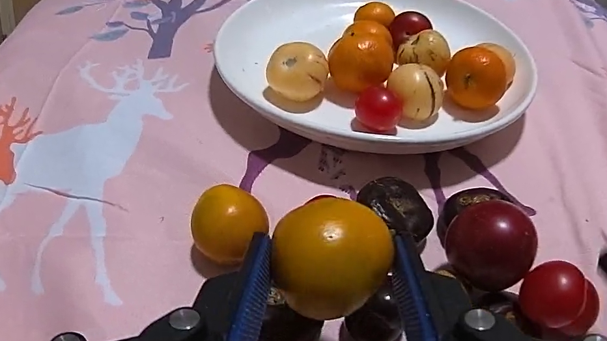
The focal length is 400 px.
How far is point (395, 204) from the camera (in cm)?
19.2
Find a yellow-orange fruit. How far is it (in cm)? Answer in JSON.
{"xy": [331, 258], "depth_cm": 10.4}
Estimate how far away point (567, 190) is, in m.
0.23
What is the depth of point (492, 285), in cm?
15.4
